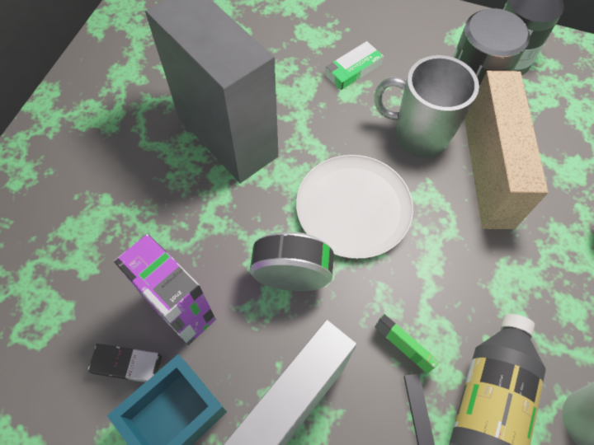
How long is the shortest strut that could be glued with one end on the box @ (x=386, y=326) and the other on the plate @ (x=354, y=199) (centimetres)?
6.9 cm
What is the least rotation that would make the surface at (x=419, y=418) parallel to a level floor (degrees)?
0 degrees
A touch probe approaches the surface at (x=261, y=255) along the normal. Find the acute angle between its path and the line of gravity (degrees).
46 degrees
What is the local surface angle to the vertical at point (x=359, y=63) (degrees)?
90 degrees
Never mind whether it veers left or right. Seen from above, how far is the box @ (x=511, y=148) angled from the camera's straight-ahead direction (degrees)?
1 degree
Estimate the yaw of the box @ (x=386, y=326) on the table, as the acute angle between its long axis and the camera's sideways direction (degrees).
43 degrees
